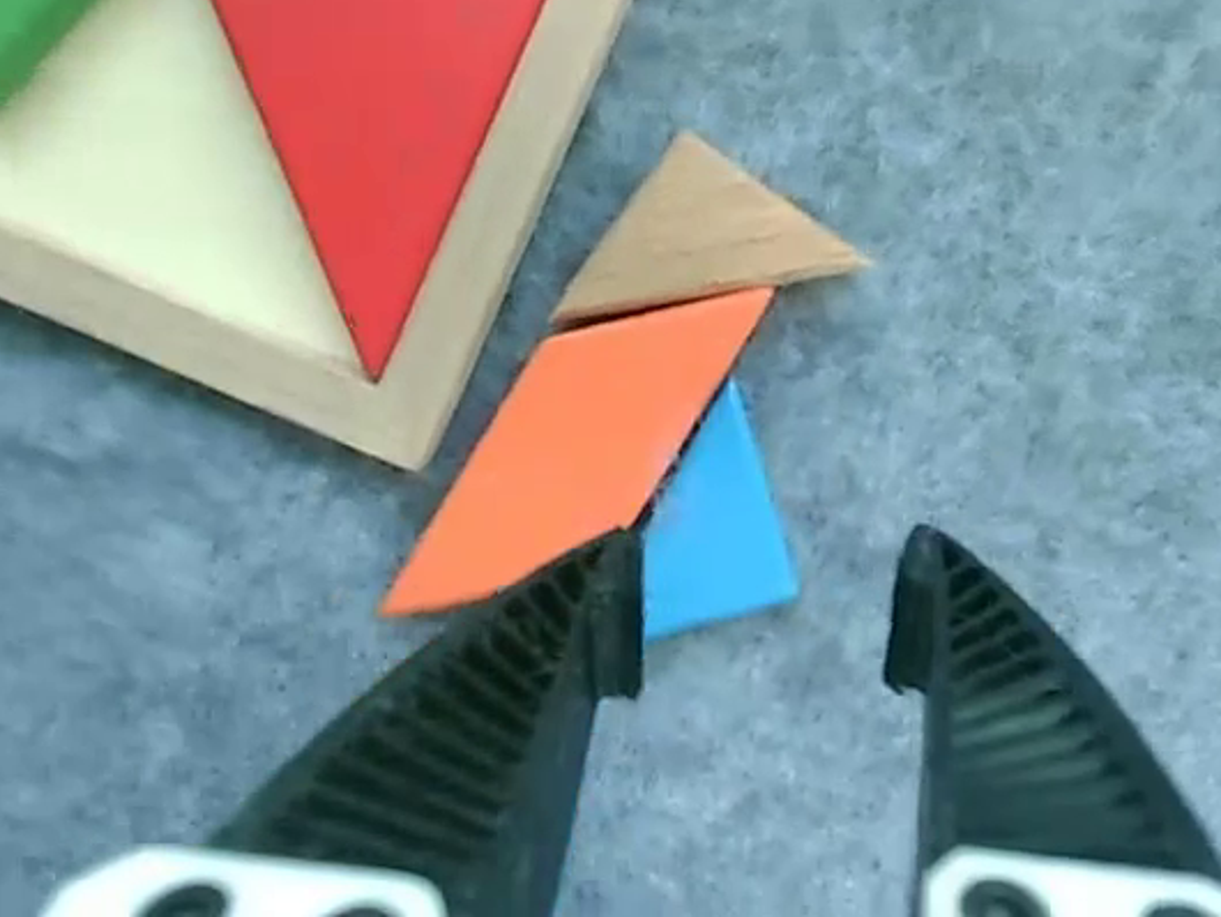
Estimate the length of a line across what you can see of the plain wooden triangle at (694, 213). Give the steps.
True size ≈ 2.3 cm
Edge pixels: (679, 135), (710, 296)
Size in pixels = √((710 − 679)² + (296 − 135)²) = 164 px
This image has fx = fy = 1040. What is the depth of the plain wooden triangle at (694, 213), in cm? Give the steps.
Distance from the camera = focal length × true size ÷ size in pixels = 1040 × 2.3 ÷ 164 = 14.6 cm
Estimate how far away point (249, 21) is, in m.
0.145
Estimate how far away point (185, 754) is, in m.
0.161
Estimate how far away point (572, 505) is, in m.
0.148
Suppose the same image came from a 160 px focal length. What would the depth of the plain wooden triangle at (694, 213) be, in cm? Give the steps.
Distance from the camera = focal length × true size ÷ size in pixels = 160 × 2.3 ÷ 164 = 2.2 cm
